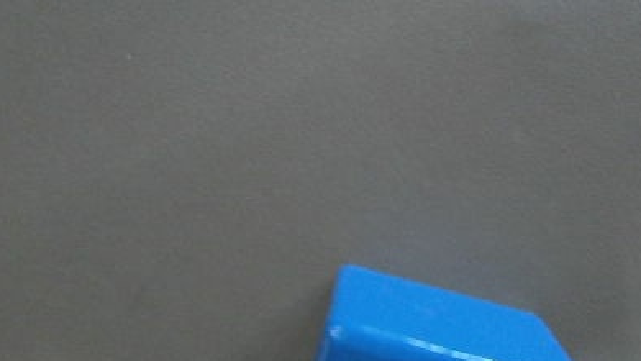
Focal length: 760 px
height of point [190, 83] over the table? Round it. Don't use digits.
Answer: zero centimetres
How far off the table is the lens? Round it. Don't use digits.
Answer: eighteen centimetres
